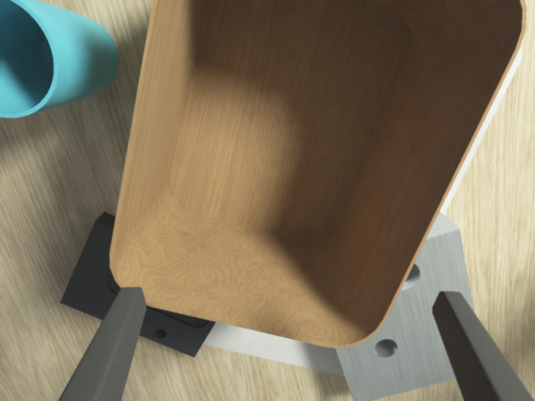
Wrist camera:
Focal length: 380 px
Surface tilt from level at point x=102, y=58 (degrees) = 87
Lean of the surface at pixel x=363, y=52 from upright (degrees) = 90
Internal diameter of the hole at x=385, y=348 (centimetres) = 1.9
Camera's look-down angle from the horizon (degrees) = 69
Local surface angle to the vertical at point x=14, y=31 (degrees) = 2
